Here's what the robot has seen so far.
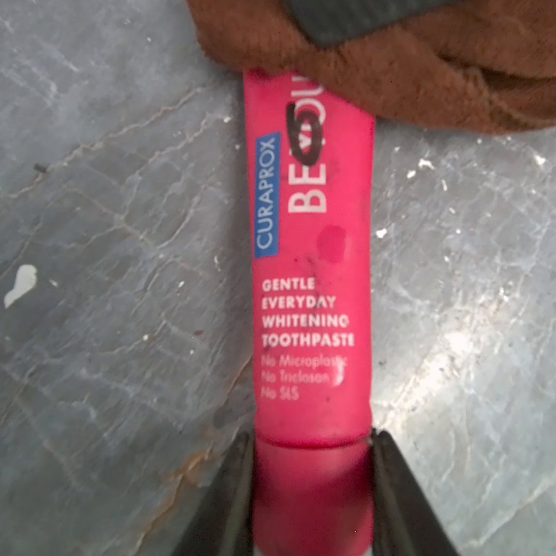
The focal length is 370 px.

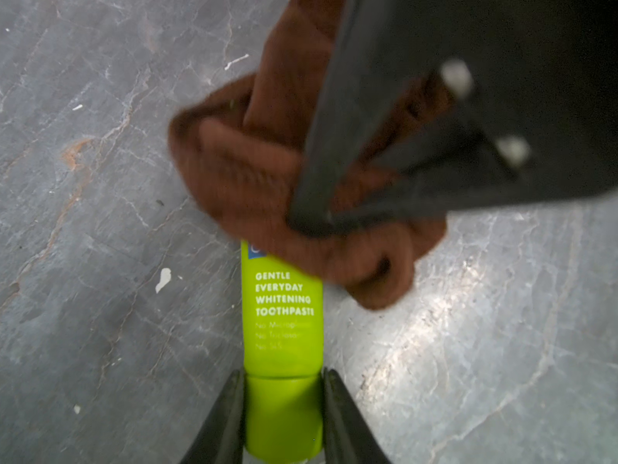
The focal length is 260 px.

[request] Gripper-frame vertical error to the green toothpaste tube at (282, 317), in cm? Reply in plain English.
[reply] In the gripper's frame, the green toothpaste tube at (282, 317) sits relative to its pointing line, up or down, at 2.4 cm up.
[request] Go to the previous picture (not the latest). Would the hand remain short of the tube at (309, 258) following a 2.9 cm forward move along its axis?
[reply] No.
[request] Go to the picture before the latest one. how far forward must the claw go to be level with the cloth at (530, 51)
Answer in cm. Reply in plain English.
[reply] The gripper's remaining advance to be level with the cloth at (530, 51) is 4.3 cm.
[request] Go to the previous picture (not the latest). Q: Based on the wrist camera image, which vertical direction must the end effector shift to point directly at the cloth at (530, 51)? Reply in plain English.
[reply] In the wrist camera frame, the gripper points at the cloth at (530, 51) by going up.
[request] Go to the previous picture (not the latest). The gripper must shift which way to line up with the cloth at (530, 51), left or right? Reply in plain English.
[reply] Relative to the end effector, the cloth at (530, 51) falls on the right.
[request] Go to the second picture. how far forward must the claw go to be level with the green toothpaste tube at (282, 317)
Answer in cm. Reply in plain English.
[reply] The gripper's remaining advance to be level with the green toothpaste tube at (282, 317) is 0.5 cm.
